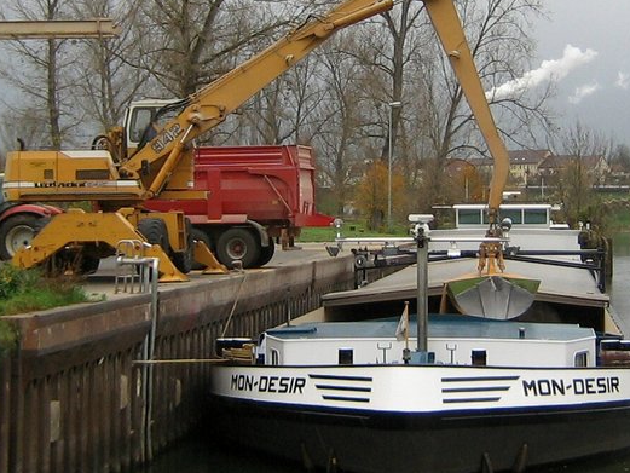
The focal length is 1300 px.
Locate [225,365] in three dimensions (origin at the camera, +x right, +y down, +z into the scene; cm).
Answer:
(-120, 173, 1760)

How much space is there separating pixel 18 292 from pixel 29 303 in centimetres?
79

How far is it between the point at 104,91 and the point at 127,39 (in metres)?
1.86

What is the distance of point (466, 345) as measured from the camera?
52.5 feet

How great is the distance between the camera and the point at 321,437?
15.8 metres

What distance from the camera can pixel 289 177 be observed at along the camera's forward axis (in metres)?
28.1

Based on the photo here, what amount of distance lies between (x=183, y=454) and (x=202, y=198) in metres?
8.80

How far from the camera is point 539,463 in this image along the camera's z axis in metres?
16.0

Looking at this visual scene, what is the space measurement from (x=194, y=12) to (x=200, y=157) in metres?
14.9

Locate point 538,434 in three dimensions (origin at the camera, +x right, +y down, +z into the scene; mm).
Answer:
(2687, 2375, 15730)

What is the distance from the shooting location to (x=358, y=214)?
200 ft

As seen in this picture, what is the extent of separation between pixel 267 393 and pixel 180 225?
7.27m

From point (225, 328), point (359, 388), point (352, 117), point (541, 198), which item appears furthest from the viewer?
point (541, 198)

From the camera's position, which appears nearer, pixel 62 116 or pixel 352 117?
pixel 62 116

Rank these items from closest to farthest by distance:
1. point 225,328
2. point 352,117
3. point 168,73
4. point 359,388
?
point 359,388, point 225,328, point 168,73, point 352,117

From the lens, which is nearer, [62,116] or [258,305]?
[258,305]

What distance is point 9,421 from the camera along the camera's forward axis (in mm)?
12435

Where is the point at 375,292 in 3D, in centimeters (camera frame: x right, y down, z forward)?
(87, 80, 1880)

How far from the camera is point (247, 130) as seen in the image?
55.0 meters

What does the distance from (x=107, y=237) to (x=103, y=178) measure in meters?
2.39

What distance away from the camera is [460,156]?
6013 centimetres

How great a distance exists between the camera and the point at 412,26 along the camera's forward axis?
189 feet
